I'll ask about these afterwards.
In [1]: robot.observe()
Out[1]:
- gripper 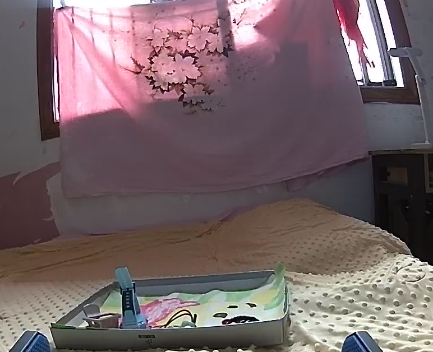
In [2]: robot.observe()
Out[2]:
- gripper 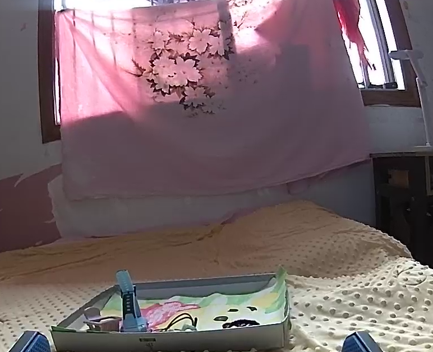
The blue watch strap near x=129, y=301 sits 0.49 metres from the camera.
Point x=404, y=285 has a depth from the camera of 0.45 metres.
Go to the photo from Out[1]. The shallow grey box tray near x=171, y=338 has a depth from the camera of 0.40 metres.
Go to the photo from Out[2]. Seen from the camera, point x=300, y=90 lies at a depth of 1.41 metres.
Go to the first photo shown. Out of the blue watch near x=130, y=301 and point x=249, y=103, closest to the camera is the blue watch near x=130, y=301.
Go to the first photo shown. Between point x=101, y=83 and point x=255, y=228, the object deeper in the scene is point x=101, y=83.
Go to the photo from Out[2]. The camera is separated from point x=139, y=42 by 1.47 metres.
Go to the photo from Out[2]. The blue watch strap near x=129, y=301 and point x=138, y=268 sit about 0.56 metres from each other.
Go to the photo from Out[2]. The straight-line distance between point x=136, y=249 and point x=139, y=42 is 0.92 metres.
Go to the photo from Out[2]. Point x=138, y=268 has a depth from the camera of 1.03 metres.
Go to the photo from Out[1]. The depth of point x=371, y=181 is 1.41 metres.
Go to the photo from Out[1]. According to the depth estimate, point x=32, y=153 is 1.47 metres from the camera.
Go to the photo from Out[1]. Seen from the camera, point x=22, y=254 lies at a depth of 1.29 metres.
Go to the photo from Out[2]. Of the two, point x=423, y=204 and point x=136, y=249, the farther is point x=136, y=249.
